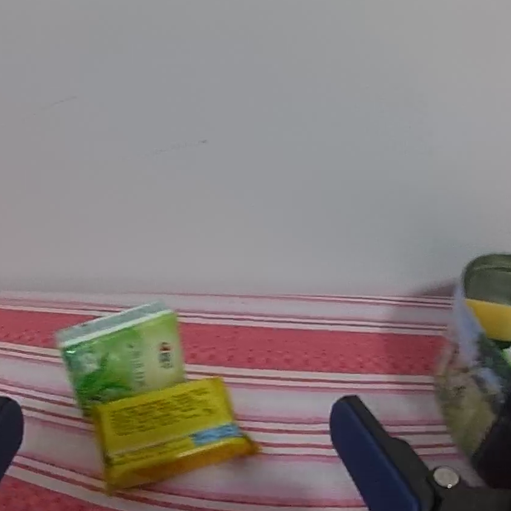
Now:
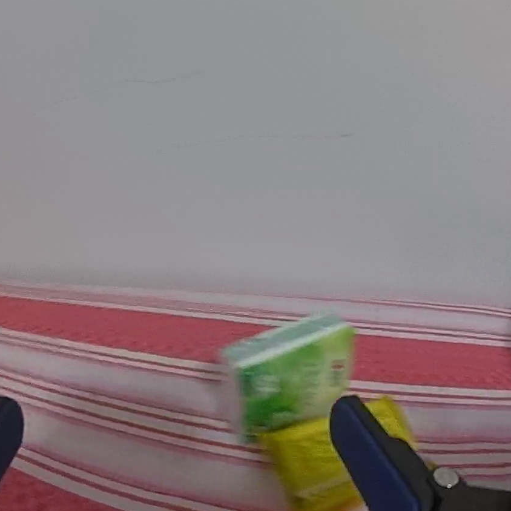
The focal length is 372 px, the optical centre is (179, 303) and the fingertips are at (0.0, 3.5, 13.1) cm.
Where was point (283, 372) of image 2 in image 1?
[104, 351]
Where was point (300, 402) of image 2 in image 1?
[131, 380]
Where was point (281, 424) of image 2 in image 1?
[112, 398]
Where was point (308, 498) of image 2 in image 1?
[116, 458]
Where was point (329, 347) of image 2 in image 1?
[148, 330]
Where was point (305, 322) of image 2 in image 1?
[133, 310]
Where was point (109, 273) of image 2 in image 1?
[12, 279]
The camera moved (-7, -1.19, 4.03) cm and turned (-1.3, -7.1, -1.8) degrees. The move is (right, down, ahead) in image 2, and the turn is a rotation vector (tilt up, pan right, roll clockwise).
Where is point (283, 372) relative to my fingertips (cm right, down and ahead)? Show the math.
Match in image 1: (104, 351)
Lens distortion: small
Corrected for the turn = (104, 351) rotated by (1.3, 7.1, 1.8) degrees = (150, 340)
Parallax in x = 150 − 283 = -133 px
Pixels from centre = 150 − 179 = -29 px
Depth = (focal length × move right − pixels from centre × move ahead) / parallax = (372 × (-7) − (-29) × 4.03) / (-133) = (-2604 − (-116.87)) / (-133) = -2487.13 / (-133) = 18.7 cm
Right of the camera ≈ 5.4 cm
Down from the camera ≈ 3.6 cm
From the fingertips = (right, down, depth) − fingertips = (5.4, 3.6, 18.7) − (0.0, 3.5, 13.1) = (5.4, 0.1, 5.6) cm
Between the fingers? no
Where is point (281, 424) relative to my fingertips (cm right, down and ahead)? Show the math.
Match in image 1: (112, 398)
Lens distortion: too large to triangulate
Depth by eye ≈ 19.2 cm
Right of the camera ≈ 5.6 cm
Down from the camera ≈ 6.7 cm
From the fingertips = (right, down, depth) − fingertips = (5.6, 6.7, 19.2) − (0.0, 3.5, 13.1) = (5.6, 3.2, 6.1) cm
Between the fingers? no
